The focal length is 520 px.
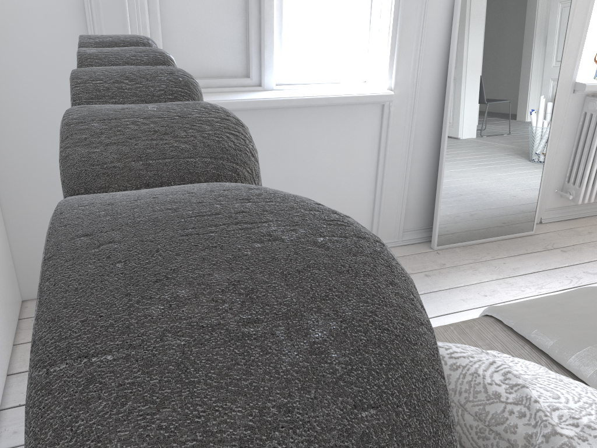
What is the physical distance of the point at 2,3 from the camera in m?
1.76

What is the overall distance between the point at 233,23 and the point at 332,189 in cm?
88

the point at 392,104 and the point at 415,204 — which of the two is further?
the point at 415,204

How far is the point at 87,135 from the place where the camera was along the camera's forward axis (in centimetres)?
26

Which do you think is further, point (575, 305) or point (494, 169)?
point (494, 169)

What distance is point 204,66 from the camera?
2224 mm

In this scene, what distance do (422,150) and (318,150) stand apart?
0.58 meters

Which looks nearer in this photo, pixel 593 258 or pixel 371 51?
pixel 371 51

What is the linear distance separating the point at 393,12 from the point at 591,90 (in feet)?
4.09

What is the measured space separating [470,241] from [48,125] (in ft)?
6.92

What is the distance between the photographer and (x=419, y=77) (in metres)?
2.41

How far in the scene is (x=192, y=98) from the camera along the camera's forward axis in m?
0.41

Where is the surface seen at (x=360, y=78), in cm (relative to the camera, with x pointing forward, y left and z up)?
(244, -29, 68)

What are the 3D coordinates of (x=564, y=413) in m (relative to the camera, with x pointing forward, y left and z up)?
(0.70, -0.36, -0.26)

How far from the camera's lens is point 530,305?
1.27 m

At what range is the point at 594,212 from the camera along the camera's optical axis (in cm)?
321

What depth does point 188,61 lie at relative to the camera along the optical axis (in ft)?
7.19

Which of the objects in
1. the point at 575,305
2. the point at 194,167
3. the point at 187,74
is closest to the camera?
the point at 194,167

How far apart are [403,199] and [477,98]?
60 centimetres

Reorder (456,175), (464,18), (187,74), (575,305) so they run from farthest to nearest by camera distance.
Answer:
1. (456,175)
2. (464,18)
3. (575,305)
4. (187,74)

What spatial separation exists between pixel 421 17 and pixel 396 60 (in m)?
0.21

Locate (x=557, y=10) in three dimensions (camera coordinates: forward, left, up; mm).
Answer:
(2502, -1254, 1023)

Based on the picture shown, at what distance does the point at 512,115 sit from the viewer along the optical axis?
2.61 meters
